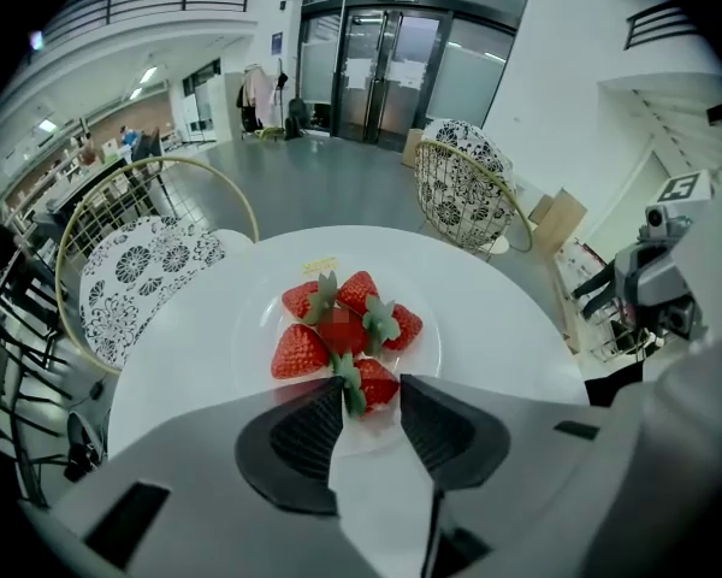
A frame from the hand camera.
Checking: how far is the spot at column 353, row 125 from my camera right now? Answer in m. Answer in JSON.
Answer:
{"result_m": 2.679}
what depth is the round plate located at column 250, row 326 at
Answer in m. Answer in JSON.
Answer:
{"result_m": 0.127}
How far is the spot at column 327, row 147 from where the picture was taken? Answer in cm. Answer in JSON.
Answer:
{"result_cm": 253.6}
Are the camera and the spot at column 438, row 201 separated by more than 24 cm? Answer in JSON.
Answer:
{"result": true}
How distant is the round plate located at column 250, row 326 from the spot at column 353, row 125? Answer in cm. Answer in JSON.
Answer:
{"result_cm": 395.5}
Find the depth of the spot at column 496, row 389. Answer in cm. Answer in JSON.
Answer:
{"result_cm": 11.9}
